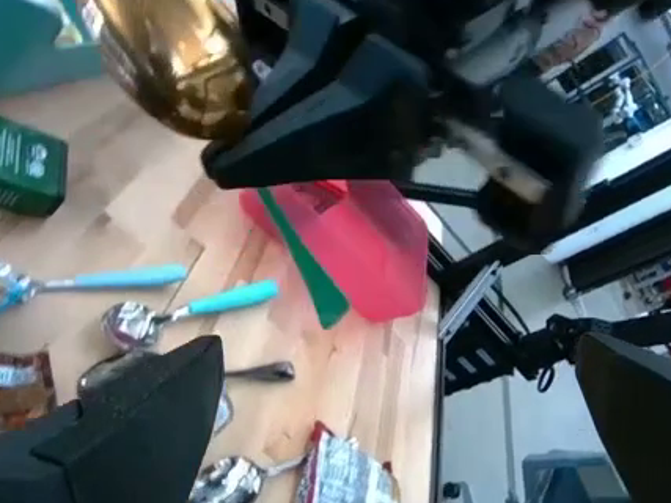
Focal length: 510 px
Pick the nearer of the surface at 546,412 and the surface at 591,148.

The surface at 591,148

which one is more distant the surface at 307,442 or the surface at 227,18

The surface at 307,442

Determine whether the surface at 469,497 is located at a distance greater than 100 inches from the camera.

Nope

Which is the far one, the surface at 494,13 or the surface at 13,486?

The surface at 494,13

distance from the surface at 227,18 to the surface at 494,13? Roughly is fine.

4 inches

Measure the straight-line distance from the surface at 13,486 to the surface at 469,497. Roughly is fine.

89 inches

